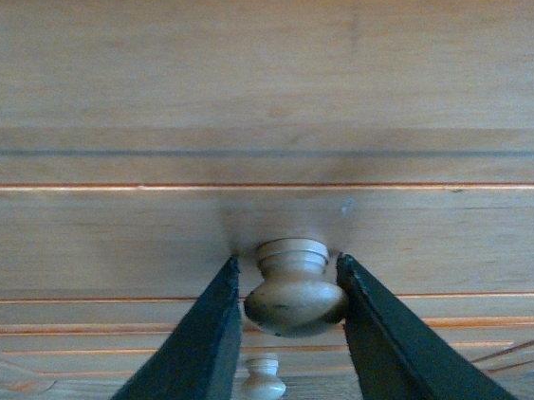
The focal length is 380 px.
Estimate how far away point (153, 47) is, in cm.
5.2
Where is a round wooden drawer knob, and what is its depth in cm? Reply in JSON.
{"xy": [296, 297], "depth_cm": 8.1}
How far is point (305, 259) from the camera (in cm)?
8.7
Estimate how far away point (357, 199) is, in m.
0.08
